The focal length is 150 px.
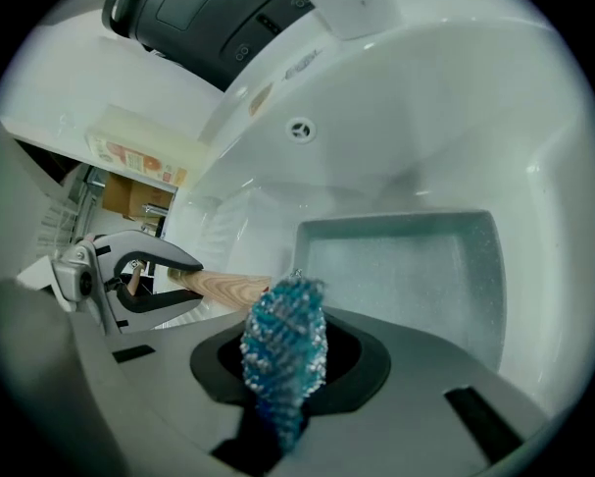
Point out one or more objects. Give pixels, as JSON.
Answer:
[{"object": "matt speckled grey-blue square pan", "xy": [403, 276]}, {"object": "glossy white sink", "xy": [422, 103]}, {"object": "glittery blue knitted scrubber", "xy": [285, 344]}]

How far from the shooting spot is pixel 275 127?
117 mm

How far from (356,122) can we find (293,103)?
0.176 feet

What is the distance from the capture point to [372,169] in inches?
5.60

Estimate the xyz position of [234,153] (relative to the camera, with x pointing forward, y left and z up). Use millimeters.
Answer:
(154, 75, 101)

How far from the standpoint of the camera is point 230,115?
6.72 inches

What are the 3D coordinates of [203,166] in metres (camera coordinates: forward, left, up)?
(0.211, 0.160, 0.122)

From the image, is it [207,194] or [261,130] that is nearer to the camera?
[261,130]

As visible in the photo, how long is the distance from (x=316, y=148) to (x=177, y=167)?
0.759 ft

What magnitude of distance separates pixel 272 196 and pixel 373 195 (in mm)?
137

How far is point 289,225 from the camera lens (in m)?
0.206

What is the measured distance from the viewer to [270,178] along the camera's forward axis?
0.187 meters

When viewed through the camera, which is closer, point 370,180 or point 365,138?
point 365,138

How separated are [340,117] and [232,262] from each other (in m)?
0.193

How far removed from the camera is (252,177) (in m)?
0.189

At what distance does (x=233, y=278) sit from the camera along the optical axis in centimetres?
14.1

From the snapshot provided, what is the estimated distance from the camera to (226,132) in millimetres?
166

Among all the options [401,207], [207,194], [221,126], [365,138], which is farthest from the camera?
[207,194]
